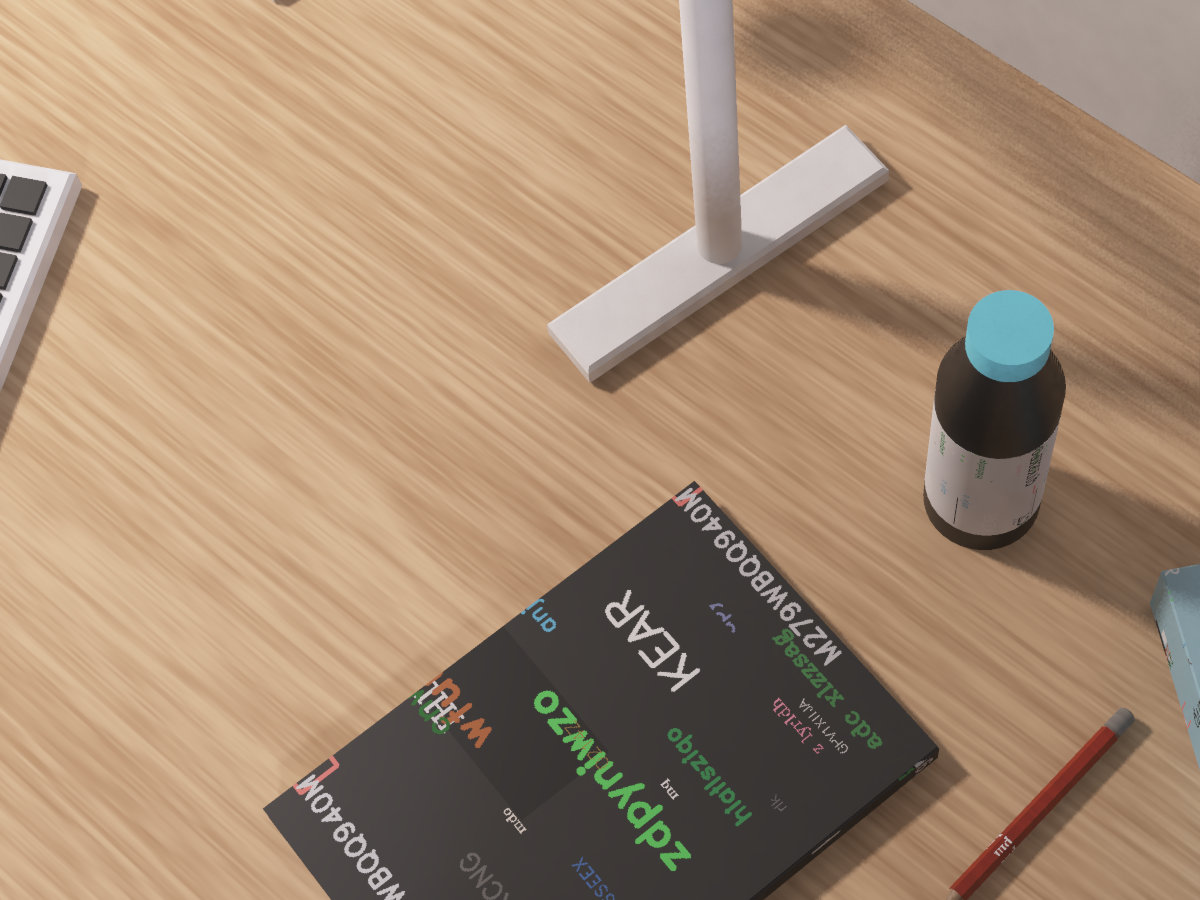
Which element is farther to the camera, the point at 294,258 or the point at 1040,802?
the point at 294,258

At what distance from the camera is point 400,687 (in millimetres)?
944

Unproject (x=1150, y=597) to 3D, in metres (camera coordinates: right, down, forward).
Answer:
(0.218, 0.058, 0.937)

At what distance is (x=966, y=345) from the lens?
2.757 ft

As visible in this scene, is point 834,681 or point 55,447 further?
point 55,447

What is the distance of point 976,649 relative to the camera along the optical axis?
0.933m

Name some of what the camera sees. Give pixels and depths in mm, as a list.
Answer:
- bottle (994, 423): 855 mm

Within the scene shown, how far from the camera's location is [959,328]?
99.5 centimetres

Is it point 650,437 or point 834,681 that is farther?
point 650,437

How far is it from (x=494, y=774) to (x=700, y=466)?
0.516ft

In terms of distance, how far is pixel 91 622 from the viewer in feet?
3.170

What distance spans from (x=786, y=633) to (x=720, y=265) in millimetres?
169

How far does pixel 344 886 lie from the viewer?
89.8cm

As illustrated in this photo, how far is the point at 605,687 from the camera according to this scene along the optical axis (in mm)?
925

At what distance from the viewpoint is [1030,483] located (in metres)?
0.903

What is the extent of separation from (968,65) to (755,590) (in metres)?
0.273

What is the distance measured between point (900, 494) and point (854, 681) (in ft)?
0.289

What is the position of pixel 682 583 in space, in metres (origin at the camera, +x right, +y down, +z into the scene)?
(0.033, 0.053, 0.941)
